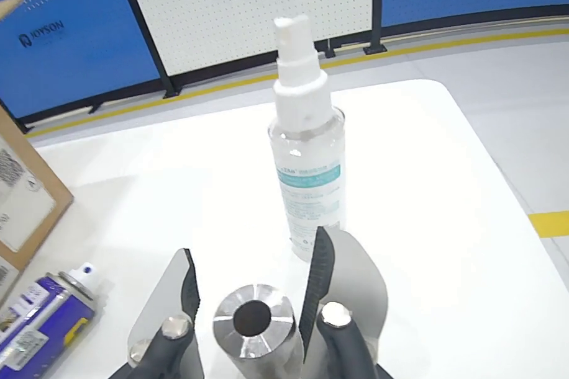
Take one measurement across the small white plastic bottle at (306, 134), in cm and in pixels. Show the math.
Real size: about 14.1 cm
Edges: (305, 15), (308, 260)
Apparent size = sqrt((308 - 305)^2 + (260 - 15)^2) = 245 px
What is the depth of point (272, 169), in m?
0.290
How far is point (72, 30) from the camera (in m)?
2.026
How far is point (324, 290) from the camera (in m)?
0.095
